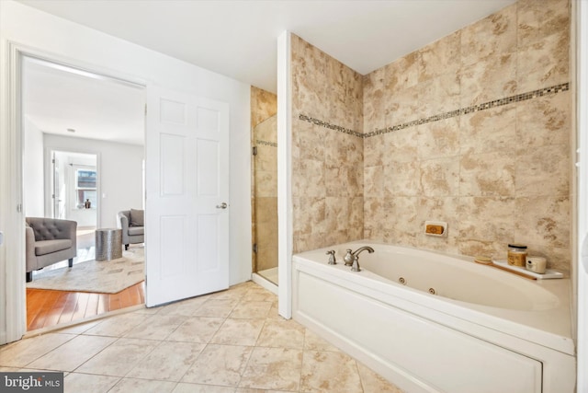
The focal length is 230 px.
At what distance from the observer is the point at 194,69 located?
2.38 m

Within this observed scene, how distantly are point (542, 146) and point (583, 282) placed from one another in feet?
4.77

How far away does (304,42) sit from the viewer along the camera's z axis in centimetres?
204

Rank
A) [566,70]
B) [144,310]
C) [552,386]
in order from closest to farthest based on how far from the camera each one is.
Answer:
[552,386] < [566,70] < [144,310]

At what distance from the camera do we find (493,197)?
170 cm

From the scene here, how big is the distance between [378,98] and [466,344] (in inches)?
88.3

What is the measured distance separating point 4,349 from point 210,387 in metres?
1.45

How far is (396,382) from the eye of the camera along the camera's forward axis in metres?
1.23

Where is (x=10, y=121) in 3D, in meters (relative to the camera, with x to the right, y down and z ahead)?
(-1.91, -0.50, 1.54)

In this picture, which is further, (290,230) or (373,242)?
(373,242)

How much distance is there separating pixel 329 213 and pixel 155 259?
5.46ft

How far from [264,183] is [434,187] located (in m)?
1.83

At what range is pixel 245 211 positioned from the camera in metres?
2.79

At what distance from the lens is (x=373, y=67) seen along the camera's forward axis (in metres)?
2.44

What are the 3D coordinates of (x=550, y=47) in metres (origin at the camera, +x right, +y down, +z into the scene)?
(1.66, -0.96, 1.47)

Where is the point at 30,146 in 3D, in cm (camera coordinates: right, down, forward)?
(-466, -88, 404)

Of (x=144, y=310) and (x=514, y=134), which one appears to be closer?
(x=514, y=134)

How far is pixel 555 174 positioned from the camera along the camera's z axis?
1.46 m

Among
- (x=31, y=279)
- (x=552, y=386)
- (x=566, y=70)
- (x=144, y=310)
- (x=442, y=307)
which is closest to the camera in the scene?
(x=552, y=386)

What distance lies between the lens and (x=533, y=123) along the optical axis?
154 cm

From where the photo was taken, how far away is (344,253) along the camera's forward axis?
210cm

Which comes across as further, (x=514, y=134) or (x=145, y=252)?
(x=145, y=252)

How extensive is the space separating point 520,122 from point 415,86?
87 cm
